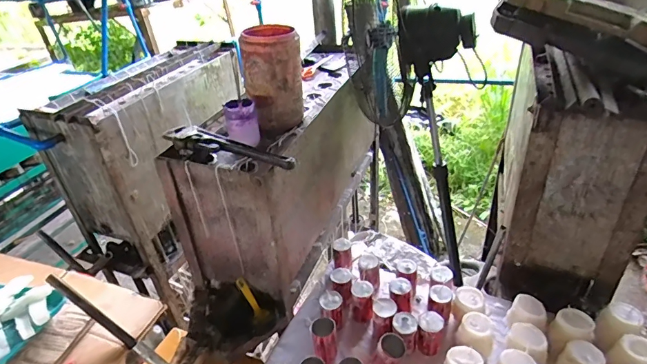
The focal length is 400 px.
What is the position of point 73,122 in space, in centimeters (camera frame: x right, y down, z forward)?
(-68.8, -16.4, 110.3)

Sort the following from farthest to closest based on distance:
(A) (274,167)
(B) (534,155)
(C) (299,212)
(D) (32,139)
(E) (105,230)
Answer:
(E) (105,230) > (D) (32,139) > (C) (299,212) > (B) (534,155) > (A) (274,167)

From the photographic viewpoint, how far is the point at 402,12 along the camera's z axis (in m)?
1.04

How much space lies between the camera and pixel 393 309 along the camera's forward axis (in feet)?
2.85

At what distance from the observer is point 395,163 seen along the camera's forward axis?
170.3cm

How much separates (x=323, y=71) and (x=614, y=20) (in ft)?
2.35

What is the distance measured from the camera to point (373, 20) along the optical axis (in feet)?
3.71

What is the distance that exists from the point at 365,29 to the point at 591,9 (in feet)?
1.80

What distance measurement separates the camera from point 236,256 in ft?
3.00

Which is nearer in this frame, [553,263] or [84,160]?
[553,263]

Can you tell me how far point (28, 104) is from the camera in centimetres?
169.5

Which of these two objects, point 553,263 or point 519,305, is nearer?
point 519,305

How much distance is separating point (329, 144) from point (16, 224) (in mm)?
1545

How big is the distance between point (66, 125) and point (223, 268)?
0.63 meters

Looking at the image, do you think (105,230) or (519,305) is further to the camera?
(105,230)

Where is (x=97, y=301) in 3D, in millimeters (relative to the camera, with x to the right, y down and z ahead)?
(-470, 249, 834)

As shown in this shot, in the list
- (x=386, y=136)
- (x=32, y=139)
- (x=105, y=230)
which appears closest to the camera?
(x=32, y=139)

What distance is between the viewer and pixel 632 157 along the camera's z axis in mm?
793

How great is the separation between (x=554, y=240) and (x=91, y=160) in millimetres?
1266

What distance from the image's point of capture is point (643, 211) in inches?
33.26

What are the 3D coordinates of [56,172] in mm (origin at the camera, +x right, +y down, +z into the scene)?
(-854, -32, 1282)

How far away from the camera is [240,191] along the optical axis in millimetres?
779

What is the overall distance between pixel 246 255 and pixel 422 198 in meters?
1.15
